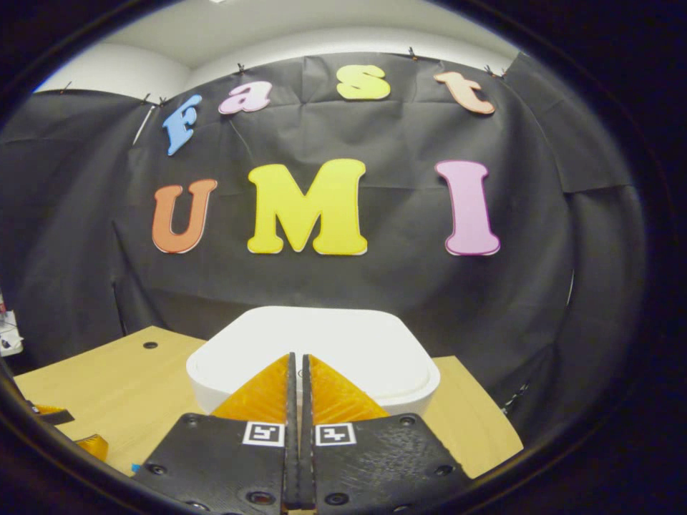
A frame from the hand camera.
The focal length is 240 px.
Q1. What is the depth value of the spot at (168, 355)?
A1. 49.1 centimeters

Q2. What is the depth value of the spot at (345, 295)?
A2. 61.0 centimeters

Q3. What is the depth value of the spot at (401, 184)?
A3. 58.6 centimeters

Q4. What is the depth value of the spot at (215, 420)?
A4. 5.5 centimeters

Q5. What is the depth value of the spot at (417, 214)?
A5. 58.1 centimeters

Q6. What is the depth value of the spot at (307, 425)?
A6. 6.9 centimeters

